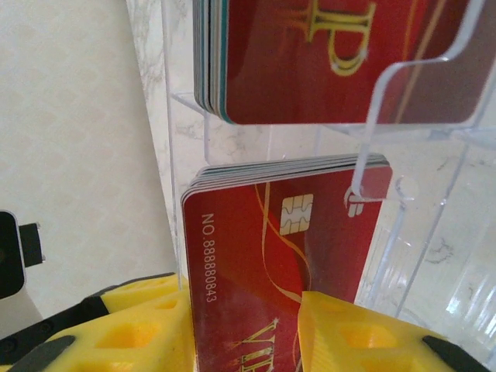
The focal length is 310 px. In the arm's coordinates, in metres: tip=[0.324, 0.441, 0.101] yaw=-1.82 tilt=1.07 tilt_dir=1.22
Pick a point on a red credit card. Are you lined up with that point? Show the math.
Red credit card: pixel (267, 242)
Spot straight below the gripper: (249, 306)
Offset right in the picture ≈ 0.009 m
Offset up in the picture ≈ 0.026 m
Picture right, in the arm's axes = (cos(yaw), sin(yaw)) = (cos(-1.82), sin(-1.82)) = (-0.247, -0.969)
Picture up, in the arm's axes = (-sin(yaw), cos(yaw)) = (0.969, -0.247)
Move = offset right × picture right + offset up × picture up = 0.009 × (-0.247, -0.969) + 0.026 × (0.969, -0.247) = (0.023, -0.015) m
Target = tip + move = (0.324, 0.441) + (0.023, -0.015) = (0.347, 0.426) m
Length of the move = √(0.023² + (-0.015)²) = 0.027 m
Lined up (within 0.02 m)? 0.027 ≥ 0.02, so no
